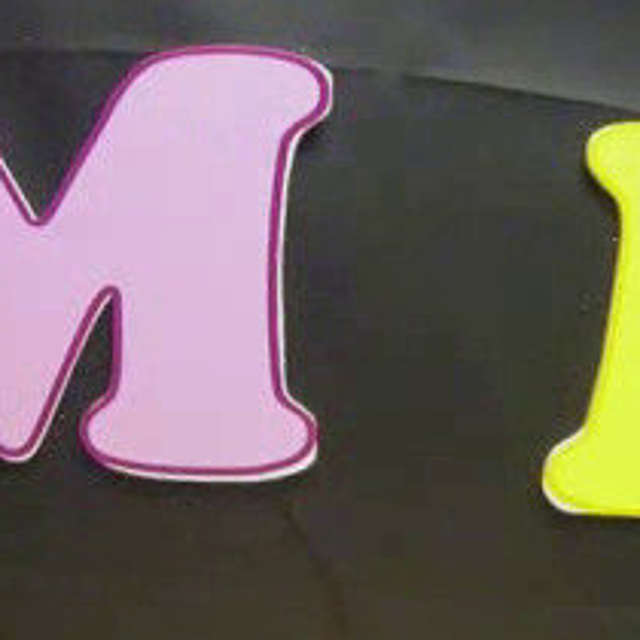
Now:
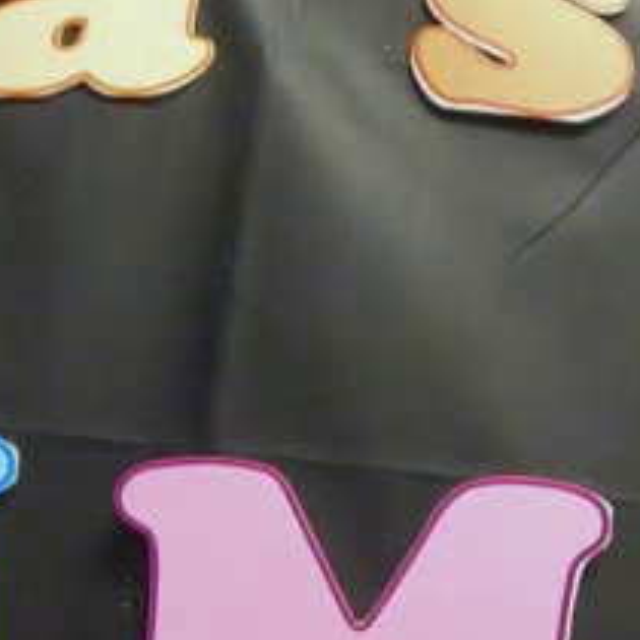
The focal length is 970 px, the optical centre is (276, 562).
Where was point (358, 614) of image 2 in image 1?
[36, 207]
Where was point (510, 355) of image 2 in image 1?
out of view
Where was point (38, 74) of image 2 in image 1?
out of view
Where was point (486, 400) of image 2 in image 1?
out of view
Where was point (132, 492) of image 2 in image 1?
out of view
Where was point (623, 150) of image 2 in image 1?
out of view
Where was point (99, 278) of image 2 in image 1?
out of view
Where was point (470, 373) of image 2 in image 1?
out of view
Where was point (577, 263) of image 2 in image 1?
out of view
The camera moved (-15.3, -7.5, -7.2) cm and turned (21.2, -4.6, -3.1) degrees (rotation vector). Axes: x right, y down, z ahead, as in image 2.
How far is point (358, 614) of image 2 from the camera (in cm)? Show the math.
In image 1: (36, 207)
Lens distortion: too large to triangulate
Estimated depth ≈ 69.7 cm
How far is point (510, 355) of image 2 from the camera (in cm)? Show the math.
In image 1: out of view, so can't triangulate
Estimated depth ≈ 70.5 cm
